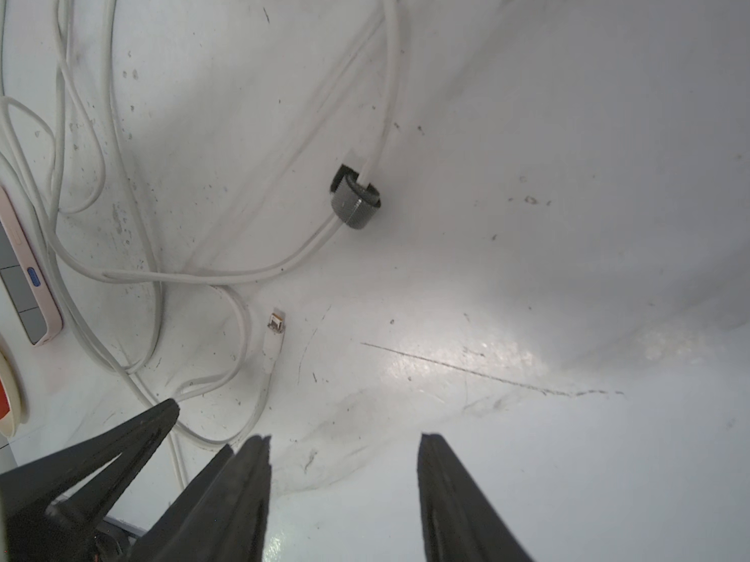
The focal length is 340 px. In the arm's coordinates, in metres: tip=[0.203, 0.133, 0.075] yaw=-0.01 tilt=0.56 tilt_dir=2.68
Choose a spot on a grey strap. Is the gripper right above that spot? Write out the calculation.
Grey strap: pixel (354, 200)
Spot straight below the gripper: (418, 352)
Gap right in the image ≈ -0.024 m
Gap up in the image ≈ 0.062 m
Image right, in the arm's axes = (cos(yaw), sin(yaw)) = (cos(-0.01), sin(-0.01)) = (1.000, -0.010)
Image up, in the arm's axes = (-sin(yaw), cos(yaw)) = (0.010, 1.000)
Move = gap right * image right + gap up * image up = -0.024 * (1.000, -0.010) + 0.062 * (0.010, 1.000) = (-0.023, 0.062) m
Goal = tip + move = (0.203, 0.133) + (-0.023, 0.062) = (0.180, 0.195) m
Length of the move = sqrt((-0.023)^2 + 0.062^2) = 0.066 m
Lined up (within 0.02 m)? 0.066 >= 0.02, so no
